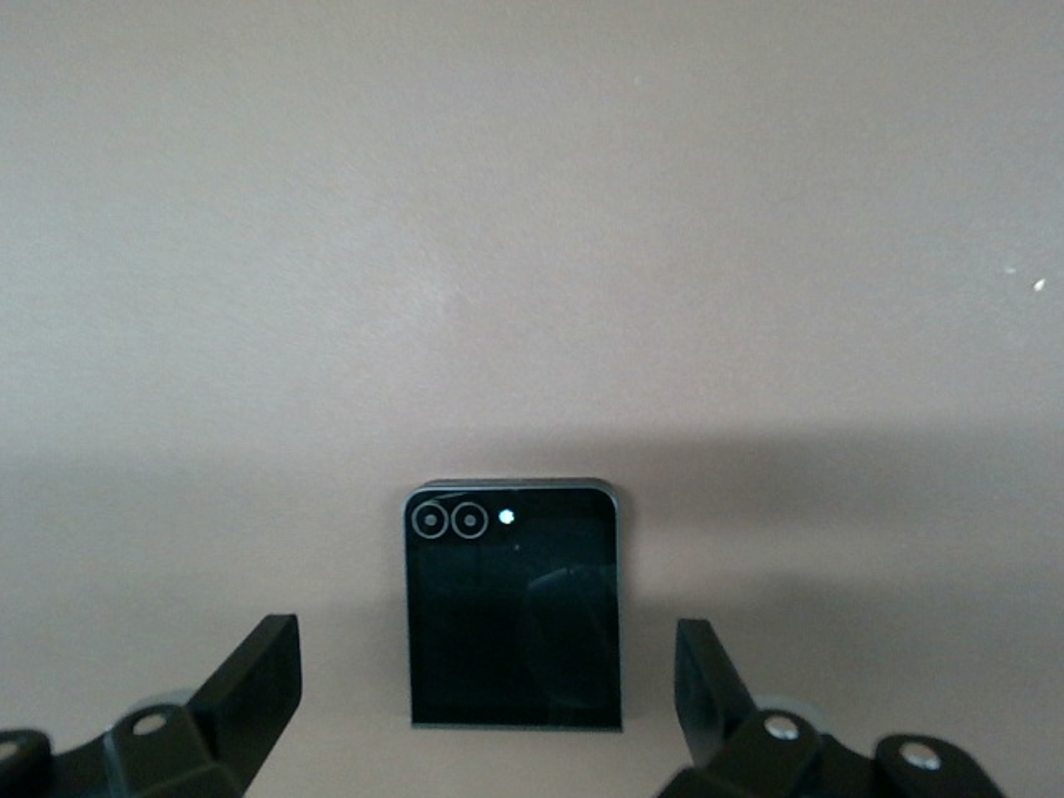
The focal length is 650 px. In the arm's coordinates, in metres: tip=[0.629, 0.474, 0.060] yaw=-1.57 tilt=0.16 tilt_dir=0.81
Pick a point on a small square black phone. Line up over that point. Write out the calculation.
Small square black phone: pixel (511, 557)
Spot straight below the gripper: (521, 575)
Gap right in the picture ≈ -0.004 m
Gap up in the picture ≈ 0.006 m
Picture right, in the arm's axes = (cos(yaw), sin(yaw)) = (cos(-1.57), sin(-1.57)) = (0.001, -1.000)
Picture up, in the arm's axes = (-sin(yaw), cos(yaw)) = (1.000, 0.001)
Move = gap right × picture right + gap up × picture up = -0.004 × (0.001, -1.000) + 0.006 × (1.000, 0.001) = (0.006, 0.004) m
Target = tip + move = (0.629, 0.474) + (0.006, 0.004) = (0.635, 0.478) m
Distance to move = √(0.006² + 0.004²) = 0.007 m
Lined up before moving (within 0.02 m)? 0.007 < 0.02, so yes
